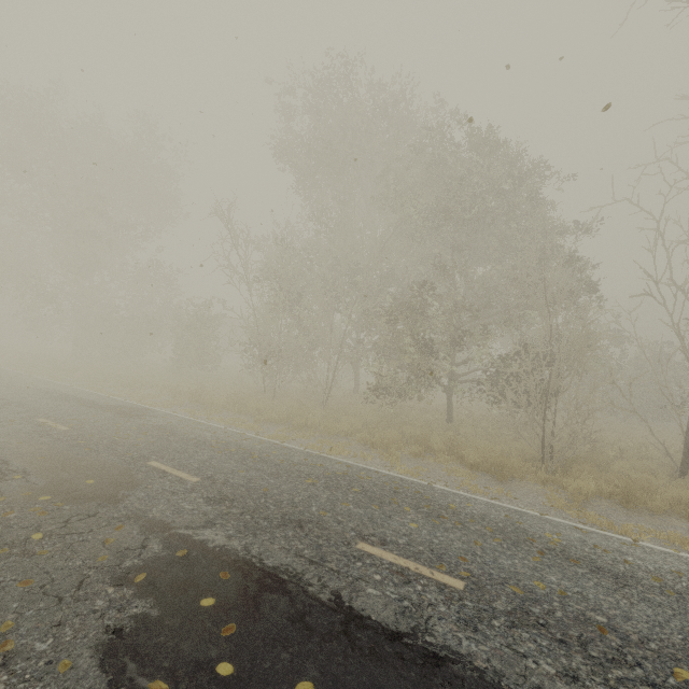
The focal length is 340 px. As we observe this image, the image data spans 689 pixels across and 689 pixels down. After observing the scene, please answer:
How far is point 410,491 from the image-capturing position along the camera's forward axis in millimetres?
7500

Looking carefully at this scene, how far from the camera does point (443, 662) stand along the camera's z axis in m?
3.29

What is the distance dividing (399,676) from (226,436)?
8.11m

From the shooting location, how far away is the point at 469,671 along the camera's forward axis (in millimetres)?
3223

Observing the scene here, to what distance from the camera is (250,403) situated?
46.0 feet

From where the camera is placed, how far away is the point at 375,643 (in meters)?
3.43

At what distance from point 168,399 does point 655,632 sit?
54.2ft

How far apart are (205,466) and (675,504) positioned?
443 inches

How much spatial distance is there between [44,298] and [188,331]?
8.30 m

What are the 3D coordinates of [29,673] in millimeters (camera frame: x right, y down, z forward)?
(-2630, 2747, 2877)

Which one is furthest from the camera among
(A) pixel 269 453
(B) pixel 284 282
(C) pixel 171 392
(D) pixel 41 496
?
(B) pixel 284 282

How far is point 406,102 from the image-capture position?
59.2ft

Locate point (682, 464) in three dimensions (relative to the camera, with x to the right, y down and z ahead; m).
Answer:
(10.87, 3.87, 11.09)

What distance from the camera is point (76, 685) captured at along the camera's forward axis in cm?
281

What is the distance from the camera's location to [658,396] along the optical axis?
21438 millimetres

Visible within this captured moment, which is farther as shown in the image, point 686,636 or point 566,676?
point 686,636

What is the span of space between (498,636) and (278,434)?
838 cm

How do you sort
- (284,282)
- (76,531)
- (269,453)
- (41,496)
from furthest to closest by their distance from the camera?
(284,282), (269,453), (41,496), (76,531)

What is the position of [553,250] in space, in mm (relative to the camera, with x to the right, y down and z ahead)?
(8609, -3873, 14164)

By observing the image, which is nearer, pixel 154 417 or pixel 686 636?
pixel 686 636

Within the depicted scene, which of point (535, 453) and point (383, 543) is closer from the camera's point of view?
point (383, 543)

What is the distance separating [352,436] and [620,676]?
9.56m

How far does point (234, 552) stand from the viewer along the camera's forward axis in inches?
182
